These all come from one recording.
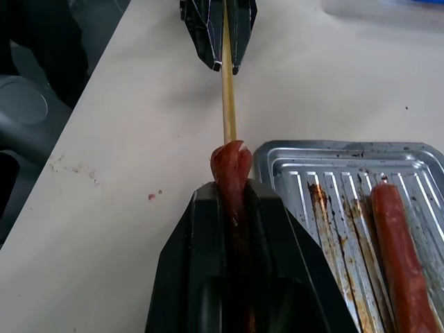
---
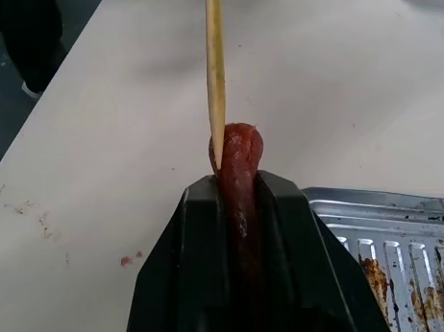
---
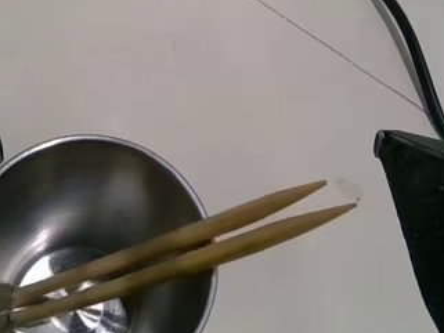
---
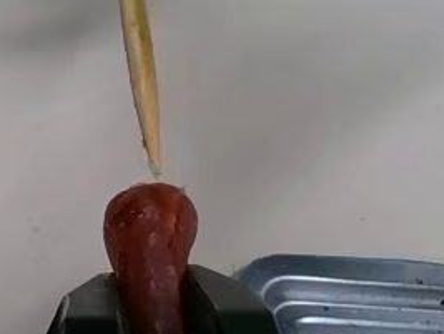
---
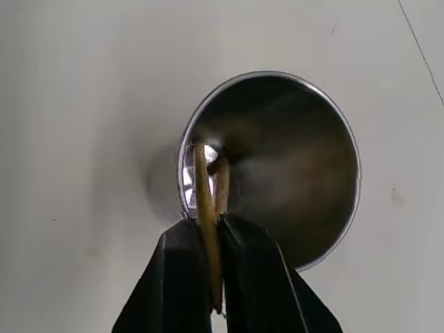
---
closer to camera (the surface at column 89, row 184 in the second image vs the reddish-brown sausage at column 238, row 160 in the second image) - the reddish-brown sausage at column 238, row 160 in the second image
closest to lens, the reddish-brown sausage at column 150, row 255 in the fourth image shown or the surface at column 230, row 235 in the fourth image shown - the reddish-brown sausage at column 150, row 255 in the fourth image shown
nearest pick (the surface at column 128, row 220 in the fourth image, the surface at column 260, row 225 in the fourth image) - the surface at column 128, row 220 in the fourth image
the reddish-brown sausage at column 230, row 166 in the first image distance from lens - 9 cm
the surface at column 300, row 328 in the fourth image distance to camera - 17 cm
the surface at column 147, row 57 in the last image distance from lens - 20 cm
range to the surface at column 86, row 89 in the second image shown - 20 cm
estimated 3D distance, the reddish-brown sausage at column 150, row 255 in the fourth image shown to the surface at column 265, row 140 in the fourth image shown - 12 cm
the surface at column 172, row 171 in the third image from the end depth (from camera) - 16 cm
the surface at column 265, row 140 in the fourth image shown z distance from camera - 21 cm
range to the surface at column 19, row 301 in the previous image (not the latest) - 16 cm
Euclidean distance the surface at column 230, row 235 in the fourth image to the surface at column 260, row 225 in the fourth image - 1 cm
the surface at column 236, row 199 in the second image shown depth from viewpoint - 8 cm
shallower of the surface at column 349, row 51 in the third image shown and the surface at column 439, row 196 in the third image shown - the surface at column 439, row 196 in the third image shown
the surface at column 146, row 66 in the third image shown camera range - 27 cm
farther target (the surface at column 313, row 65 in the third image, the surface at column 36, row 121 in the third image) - the surface at column 313, row 65 in the third image
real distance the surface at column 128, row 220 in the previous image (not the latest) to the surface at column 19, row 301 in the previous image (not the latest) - 8 cm
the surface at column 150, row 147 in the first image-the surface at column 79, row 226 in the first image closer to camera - the surface at column 79, row 226 in the first image
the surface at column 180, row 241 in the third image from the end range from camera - 15 cm
